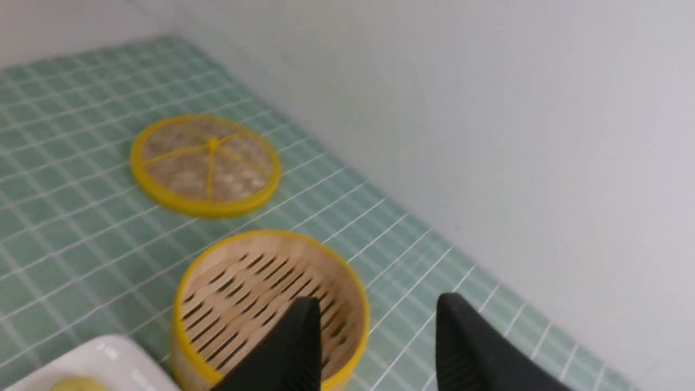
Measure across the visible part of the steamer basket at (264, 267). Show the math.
True size: about 22.7 cm
Edges: (173, 310), (368, 310)
Size in pixels = 368 - 173 = 195 px
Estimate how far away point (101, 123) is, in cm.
82.7
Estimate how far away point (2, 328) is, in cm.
52.5
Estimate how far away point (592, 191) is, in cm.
65.8
